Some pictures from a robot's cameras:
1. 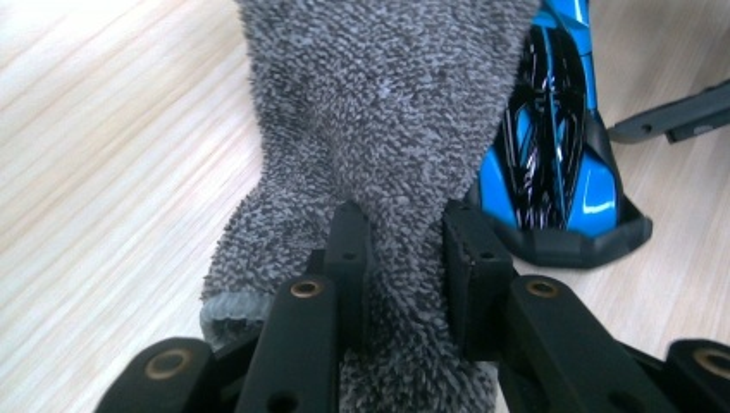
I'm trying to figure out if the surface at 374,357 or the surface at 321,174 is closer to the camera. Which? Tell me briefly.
It's the surface at 374,357.
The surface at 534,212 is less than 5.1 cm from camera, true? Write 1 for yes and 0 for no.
0
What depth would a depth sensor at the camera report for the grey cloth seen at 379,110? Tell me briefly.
About 9.4 cm.
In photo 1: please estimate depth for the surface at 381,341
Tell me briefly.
Its depth is about 7.8 cm.
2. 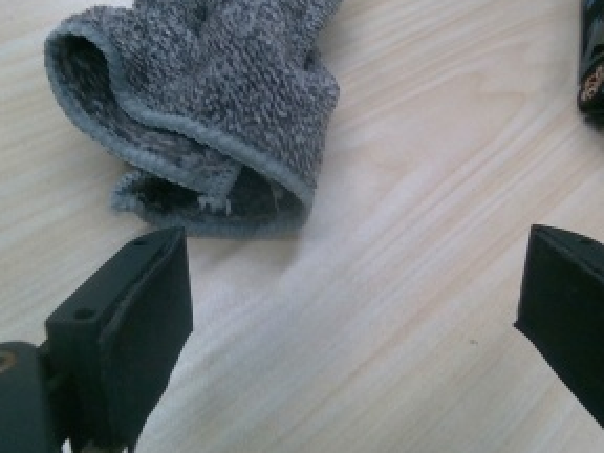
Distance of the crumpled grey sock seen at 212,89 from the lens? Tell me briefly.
Depth: 13.1 cm.
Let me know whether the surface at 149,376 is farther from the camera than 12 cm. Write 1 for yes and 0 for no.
0
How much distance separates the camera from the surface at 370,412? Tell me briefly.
Its depth is about 14.7 cm.
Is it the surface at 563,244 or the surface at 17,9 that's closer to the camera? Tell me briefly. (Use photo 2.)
Looks like the surface at 563,244.
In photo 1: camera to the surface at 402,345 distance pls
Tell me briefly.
The depth is 7.6 cm.
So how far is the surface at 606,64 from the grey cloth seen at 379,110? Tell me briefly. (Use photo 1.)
The distance is about 15.7 cm.
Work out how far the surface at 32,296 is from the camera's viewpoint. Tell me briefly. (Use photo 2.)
Approximately 14.6 cm.
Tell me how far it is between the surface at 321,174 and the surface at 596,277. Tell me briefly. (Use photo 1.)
Roughly 12.7 cm in a straight line.
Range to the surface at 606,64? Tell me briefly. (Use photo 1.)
Depth: 18.6 cm.
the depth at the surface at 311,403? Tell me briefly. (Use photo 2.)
Approximately 14.5 cm.
